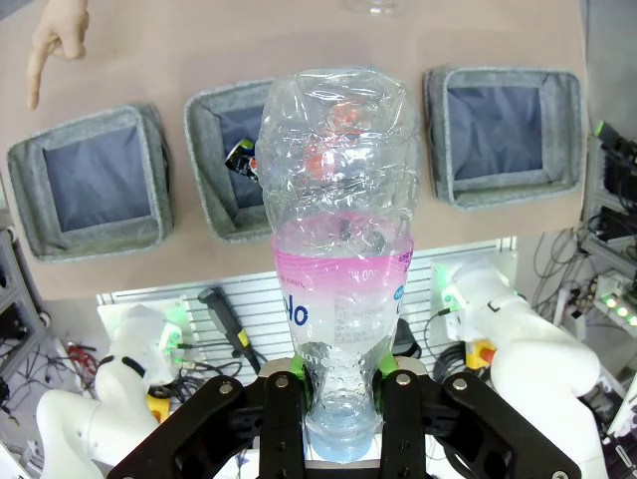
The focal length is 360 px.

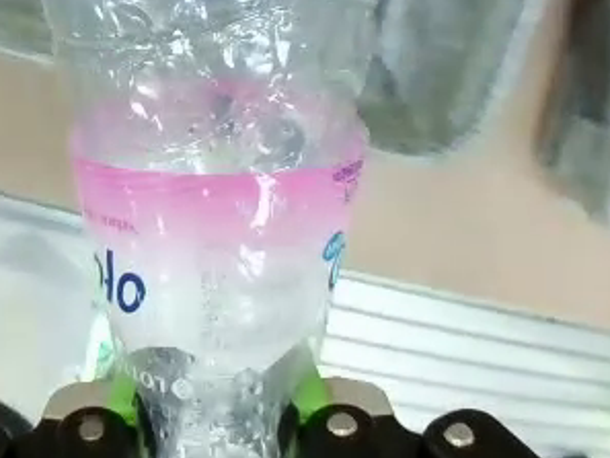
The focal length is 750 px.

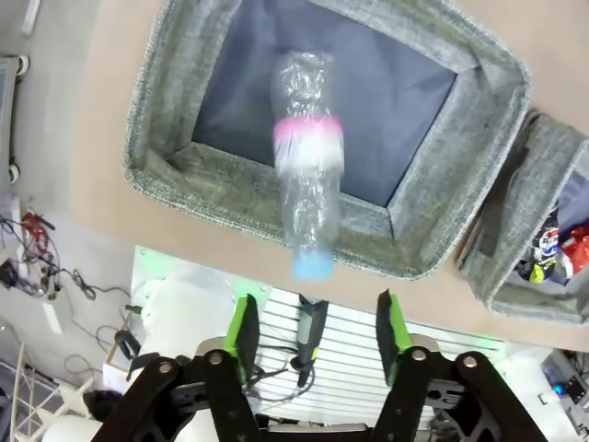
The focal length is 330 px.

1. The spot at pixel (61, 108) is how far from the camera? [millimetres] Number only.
1096
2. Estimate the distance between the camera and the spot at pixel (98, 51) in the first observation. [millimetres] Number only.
458
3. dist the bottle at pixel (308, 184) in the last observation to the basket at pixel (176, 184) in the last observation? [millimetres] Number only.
119
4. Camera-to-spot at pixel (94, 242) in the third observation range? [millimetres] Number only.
1378
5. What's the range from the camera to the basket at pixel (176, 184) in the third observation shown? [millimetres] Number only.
279
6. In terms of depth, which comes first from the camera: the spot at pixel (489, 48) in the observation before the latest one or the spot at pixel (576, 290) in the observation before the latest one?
spot at pixel (489, 48) in the observation before the latest one
